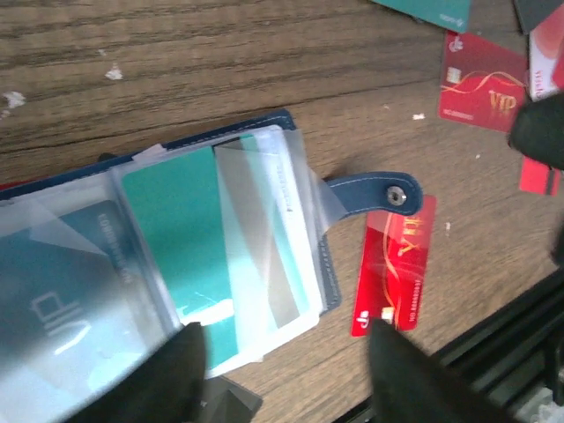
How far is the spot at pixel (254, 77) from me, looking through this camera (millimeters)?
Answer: Approx. 152 mm
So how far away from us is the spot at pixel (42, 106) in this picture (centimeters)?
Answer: Approx. 11.8 cm
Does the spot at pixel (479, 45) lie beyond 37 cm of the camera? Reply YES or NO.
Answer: NO
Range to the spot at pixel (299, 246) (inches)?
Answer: Approx. 6.2 in
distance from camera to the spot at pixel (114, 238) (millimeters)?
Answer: Approx. 120 mm
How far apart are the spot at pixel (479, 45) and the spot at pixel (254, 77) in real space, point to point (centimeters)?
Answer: Approx. 15.8 cm
